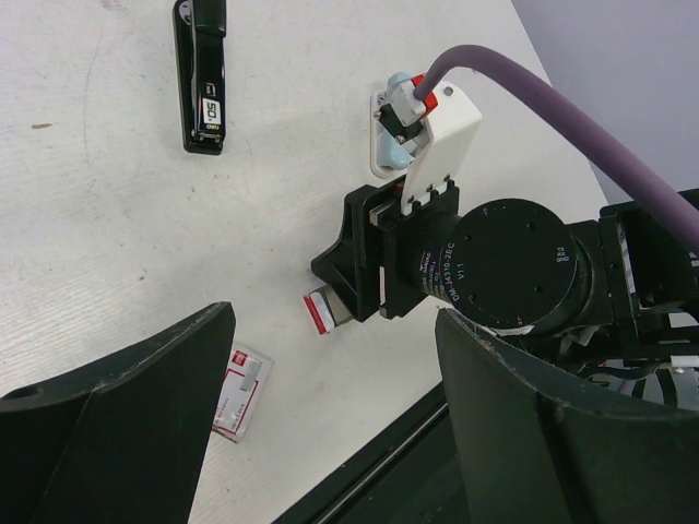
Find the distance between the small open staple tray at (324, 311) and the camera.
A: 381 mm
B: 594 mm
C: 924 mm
A
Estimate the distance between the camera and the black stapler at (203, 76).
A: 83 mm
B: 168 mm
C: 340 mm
C
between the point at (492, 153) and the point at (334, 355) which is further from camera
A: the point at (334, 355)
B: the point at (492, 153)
B
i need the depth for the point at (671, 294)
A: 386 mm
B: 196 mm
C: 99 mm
B
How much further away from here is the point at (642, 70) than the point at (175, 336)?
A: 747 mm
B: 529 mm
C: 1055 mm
B
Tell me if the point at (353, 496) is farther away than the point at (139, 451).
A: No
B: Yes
B
